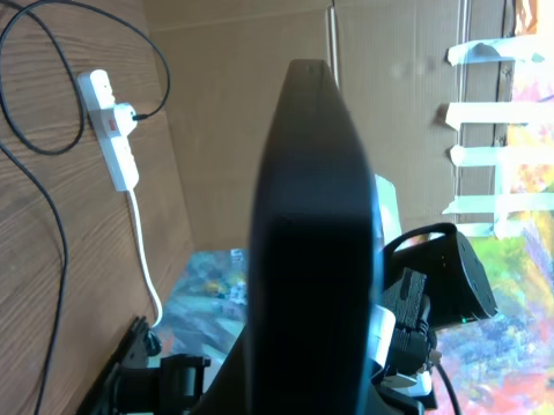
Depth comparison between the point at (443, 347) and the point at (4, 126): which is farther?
The point at (443, 347), it's more distant.
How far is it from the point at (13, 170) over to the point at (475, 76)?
I get 972 mm.
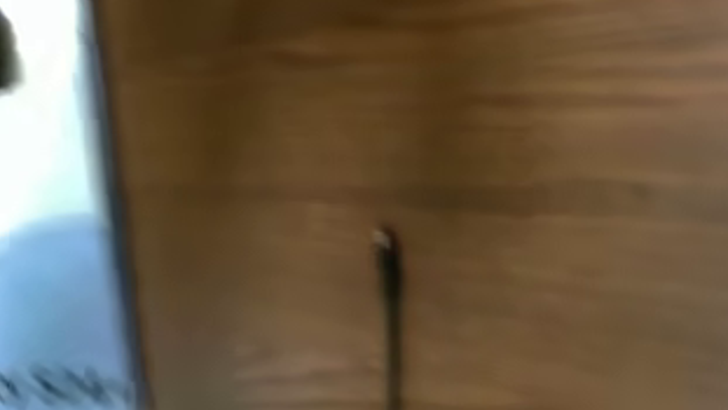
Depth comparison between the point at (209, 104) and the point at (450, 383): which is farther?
The point at (209, 104), it's more distant.
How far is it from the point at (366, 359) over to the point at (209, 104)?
I get 166 mm.
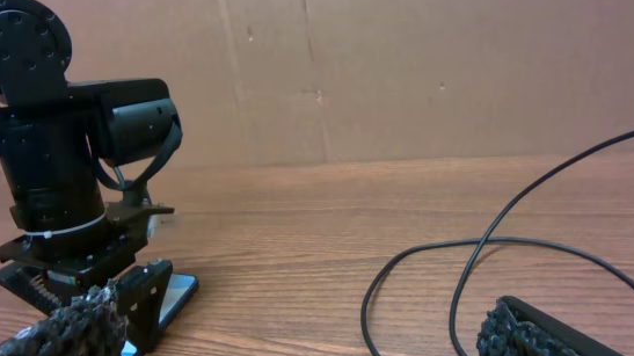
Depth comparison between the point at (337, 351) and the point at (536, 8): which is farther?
The point at (536, 8), it's more distant.
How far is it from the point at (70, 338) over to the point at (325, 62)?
I get 557 mm.
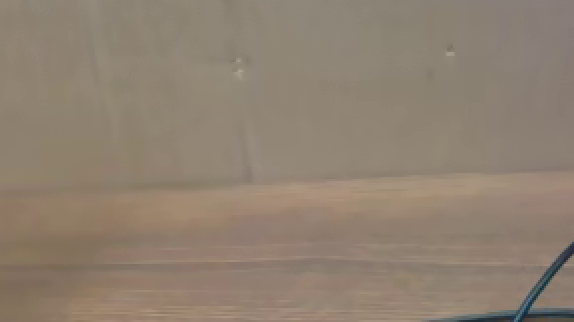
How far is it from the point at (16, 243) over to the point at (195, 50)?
I get 250 mm.
